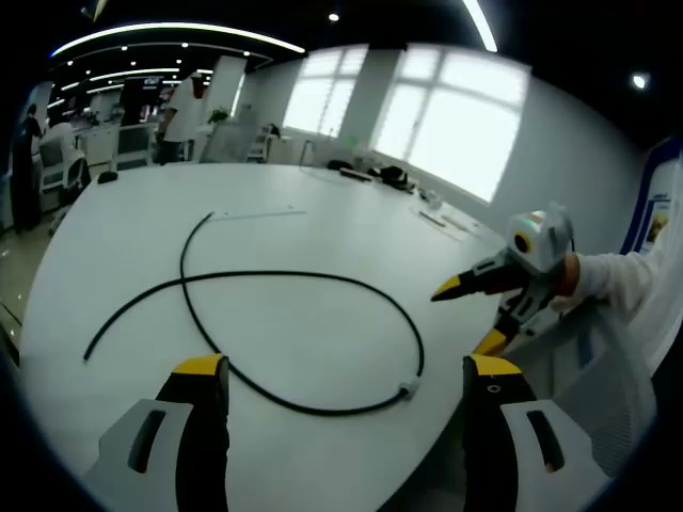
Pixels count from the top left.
Q: From where the camera stands, is point (451, 80) or point (215, 224) closer?
A: Point (215, 224) is nearer the lens.
Q: Please give distance of point (458, 186) from point (189, 170).
A: ~7.6 ft
Q: For this image, determine the depth of point (226, 270).
A: Around 1.1 ft.
Q: Which of point (388, 180) and point (189, 170) is at the greater distance from the camera?
A: Looks like point (388, 180).
Q: Give me the range from the camera to point (513, 204).
A: The depth is 5.7 ft.
